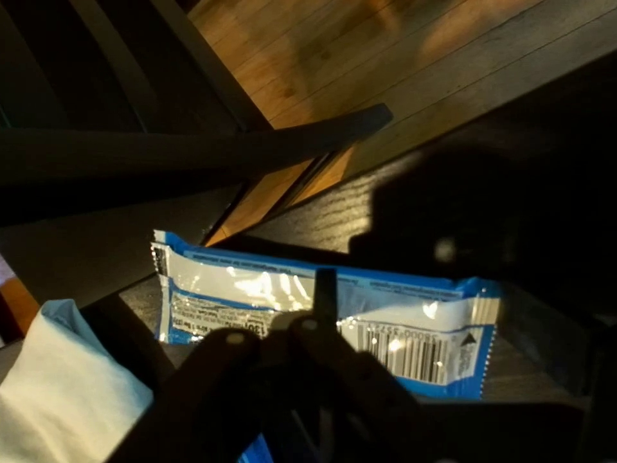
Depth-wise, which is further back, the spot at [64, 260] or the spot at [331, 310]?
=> The spot at [64, 260] is further.
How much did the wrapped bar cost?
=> Can't tell from the photo.
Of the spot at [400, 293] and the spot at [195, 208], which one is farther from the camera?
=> The spot at [195, 208] is farther.
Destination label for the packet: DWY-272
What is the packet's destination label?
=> DWY-272
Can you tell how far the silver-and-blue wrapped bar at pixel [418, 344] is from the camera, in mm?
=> Looks like 168 millimeters.
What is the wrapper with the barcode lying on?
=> It is lying on a dark wooden surface.
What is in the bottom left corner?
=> It is a piece of pale, soft-looking material that looks like cloth.
